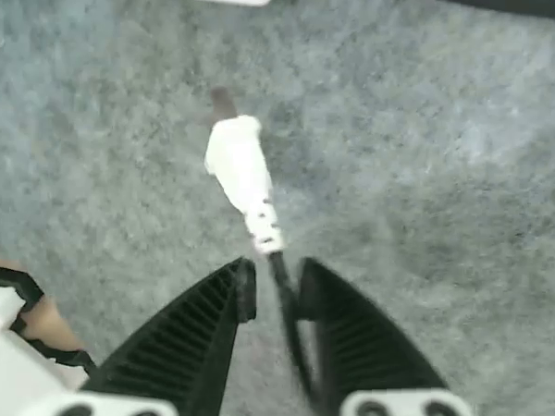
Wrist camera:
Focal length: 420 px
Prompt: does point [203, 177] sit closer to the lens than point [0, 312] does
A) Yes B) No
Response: A

